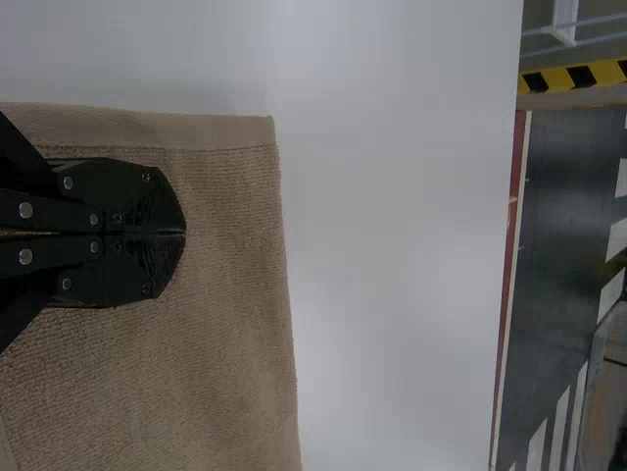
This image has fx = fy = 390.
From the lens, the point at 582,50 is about 67.1 in away.
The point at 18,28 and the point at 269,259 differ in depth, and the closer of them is the point at 18,28.
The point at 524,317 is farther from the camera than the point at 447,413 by 109.1 in.
